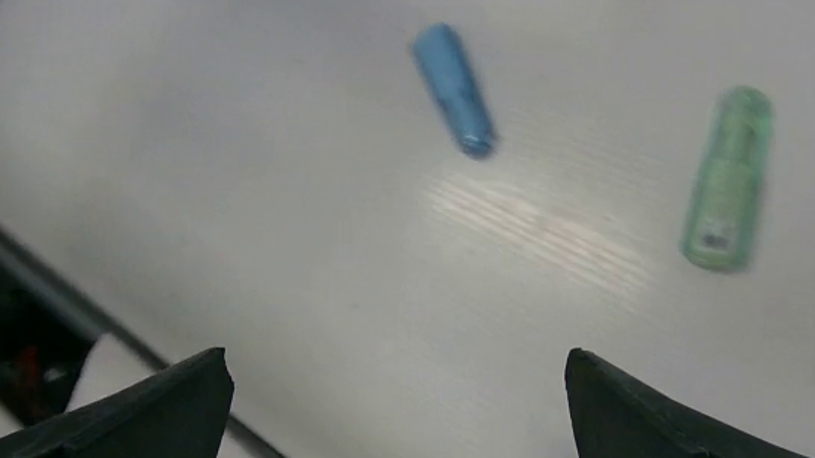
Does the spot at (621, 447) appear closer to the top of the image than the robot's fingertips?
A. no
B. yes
A

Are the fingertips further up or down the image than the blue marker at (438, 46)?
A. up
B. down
B

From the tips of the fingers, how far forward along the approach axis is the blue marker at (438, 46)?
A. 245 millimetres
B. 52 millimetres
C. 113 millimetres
A

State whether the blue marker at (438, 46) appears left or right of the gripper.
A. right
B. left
A

